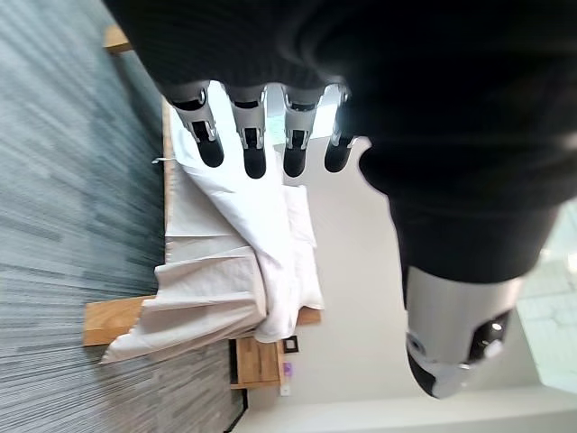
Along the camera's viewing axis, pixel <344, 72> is 6.5 centimeters out.
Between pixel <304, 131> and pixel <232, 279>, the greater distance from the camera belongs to pixel <232, 279>.
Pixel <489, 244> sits 7.6 centimeters from the camera.
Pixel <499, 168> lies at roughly 6.3 centimeters from the camera.
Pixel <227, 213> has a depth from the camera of 86.4 centimeters.
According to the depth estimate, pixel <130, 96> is 125.0 centimeters from the camera.
